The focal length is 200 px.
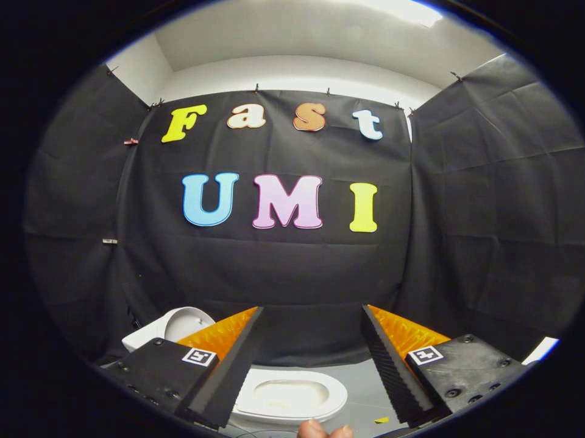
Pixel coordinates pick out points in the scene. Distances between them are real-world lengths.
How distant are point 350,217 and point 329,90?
41.04 inches

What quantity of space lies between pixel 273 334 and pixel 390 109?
74.02 inches

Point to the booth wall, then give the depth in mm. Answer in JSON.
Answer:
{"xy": [286, 274], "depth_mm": 951}

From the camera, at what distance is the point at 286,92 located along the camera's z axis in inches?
41.98

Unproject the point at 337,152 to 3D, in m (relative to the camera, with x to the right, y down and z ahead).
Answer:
(0.244, -0.436, 1.033)

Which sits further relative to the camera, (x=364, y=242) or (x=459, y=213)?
(x=364, y=242)

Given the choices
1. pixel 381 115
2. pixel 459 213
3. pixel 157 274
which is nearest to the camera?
pixel 459 213

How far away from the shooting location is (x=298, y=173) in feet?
3.321

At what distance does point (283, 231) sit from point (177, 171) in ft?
2.406

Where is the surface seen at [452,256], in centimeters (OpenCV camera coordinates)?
(74.4, 20.2, 67.8)

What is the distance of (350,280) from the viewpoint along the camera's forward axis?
0.966 m

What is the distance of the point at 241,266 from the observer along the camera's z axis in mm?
943

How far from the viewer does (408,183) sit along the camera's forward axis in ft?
3.359

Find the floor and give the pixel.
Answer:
(368, 389)

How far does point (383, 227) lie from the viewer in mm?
993

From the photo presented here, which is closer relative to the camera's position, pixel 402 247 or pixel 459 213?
pixel 459 213

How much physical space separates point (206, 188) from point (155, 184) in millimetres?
376

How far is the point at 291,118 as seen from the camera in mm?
1048

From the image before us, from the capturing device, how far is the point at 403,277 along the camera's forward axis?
3.232ft
